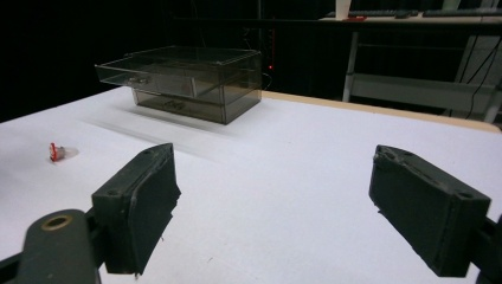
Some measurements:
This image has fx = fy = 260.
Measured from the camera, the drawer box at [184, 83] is 36.6 centimeters away.
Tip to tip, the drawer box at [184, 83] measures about 29.0 centimeters.
